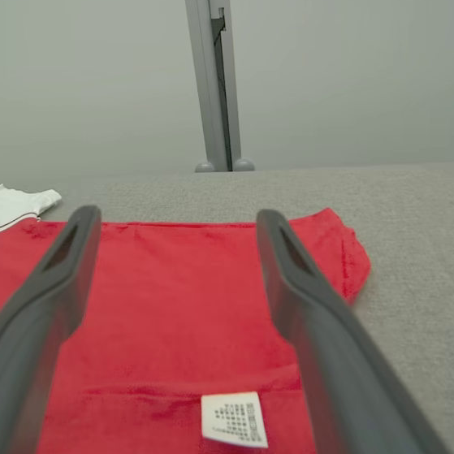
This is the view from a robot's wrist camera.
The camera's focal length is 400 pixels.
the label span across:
2.6 centimetres.
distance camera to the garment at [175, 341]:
22.8 centimetres.
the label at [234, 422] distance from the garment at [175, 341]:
7.2 centimetres.
